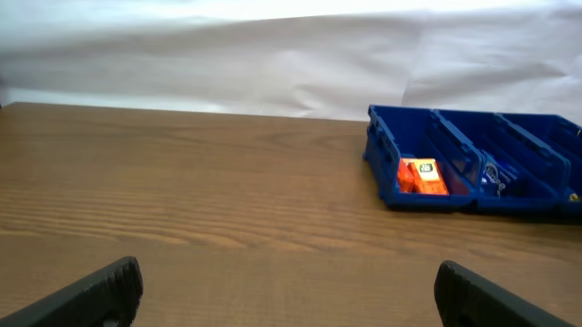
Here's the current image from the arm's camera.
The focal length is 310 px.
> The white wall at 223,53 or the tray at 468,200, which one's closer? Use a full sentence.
Comparing the tray at 468,200 and the white wall at 223,53, the smaller distance from the camera belongs to the tray.
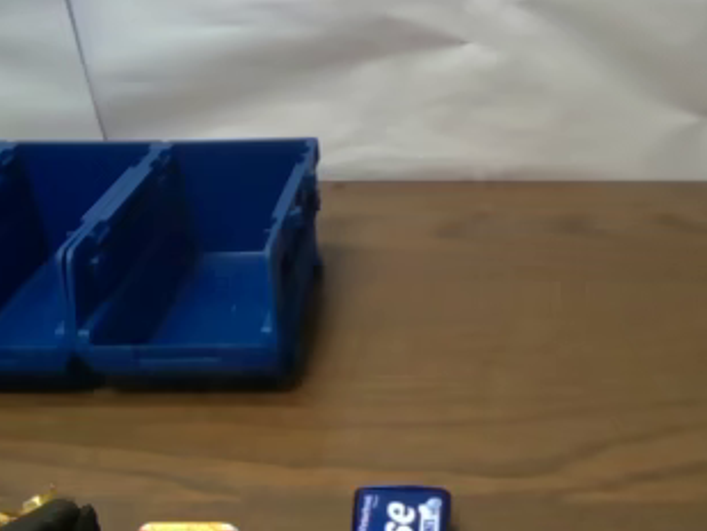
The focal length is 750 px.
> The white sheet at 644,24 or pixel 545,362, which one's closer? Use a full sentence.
Comparing pixel 545,362 and the white sheet at 644,24, the smaller distance from the camera belongs to pixel 545,362.
